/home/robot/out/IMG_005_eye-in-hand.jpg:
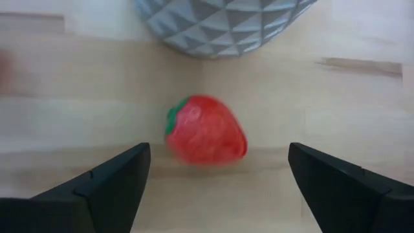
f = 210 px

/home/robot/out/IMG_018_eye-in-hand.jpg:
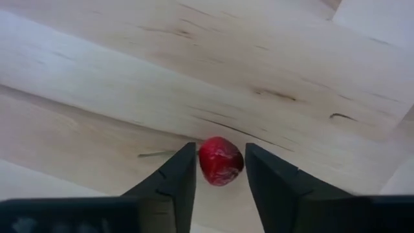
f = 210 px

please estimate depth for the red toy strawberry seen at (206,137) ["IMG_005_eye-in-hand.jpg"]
~114 mm
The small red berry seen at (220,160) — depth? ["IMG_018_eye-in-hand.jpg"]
~102 mm
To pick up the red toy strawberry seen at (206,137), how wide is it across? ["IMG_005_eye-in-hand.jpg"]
~44 mm
